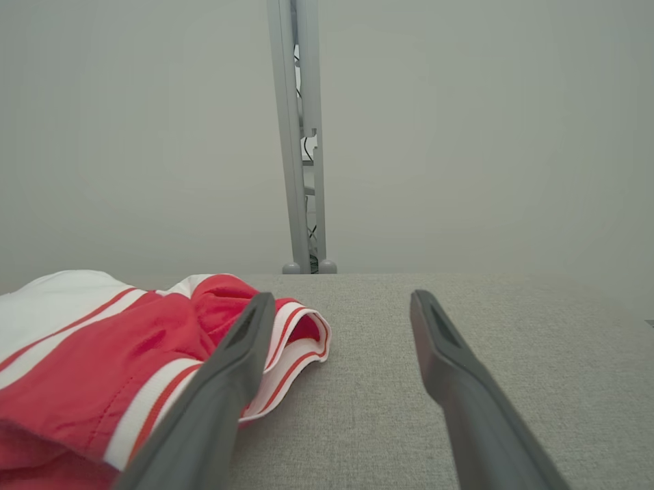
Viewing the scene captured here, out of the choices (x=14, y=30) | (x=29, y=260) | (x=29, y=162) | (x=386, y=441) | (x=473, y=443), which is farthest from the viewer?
(x=29, y=260)

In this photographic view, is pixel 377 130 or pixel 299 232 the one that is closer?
pixel 377 130

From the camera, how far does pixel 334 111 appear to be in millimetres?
594

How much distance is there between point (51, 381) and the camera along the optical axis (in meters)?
0.119

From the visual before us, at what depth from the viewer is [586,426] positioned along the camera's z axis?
0.200m

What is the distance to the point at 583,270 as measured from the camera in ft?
2.251

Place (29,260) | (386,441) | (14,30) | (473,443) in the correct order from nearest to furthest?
(473,443) < (386,441) < (14,30) < (29,260)

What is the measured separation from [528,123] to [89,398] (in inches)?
26.90

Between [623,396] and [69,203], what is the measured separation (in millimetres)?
843

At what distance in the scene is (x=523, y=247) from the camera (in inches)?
26.52

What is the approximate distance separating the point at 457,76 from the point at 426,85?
5.2cm

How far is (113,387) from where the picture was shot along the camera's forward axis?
0.120 metres

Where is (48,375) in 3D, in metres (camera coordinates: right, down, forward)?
(-0.101, 0.047, 0.122)

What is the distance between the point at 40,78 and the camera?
1.859ft

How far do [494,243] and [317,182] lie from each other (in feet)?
1.236

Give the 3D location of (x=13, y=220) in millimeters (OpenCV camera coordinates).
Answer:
(-622, -49, 668)

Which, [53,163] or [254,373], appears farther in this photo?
[53,163]

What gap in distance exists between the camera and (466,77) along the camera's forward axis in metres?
0.554

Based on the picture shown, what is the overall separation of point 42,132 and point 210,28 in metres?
0.358

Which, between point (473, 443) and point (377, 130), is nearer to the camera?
point (473, 443)

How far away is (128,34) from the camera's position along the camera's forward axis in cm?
54.3

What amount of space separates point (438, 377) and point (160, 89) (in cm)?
65.5

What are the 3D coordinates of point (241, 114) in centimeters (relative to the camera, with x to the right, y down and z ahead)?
(-15.0, -22.7, 59.3)
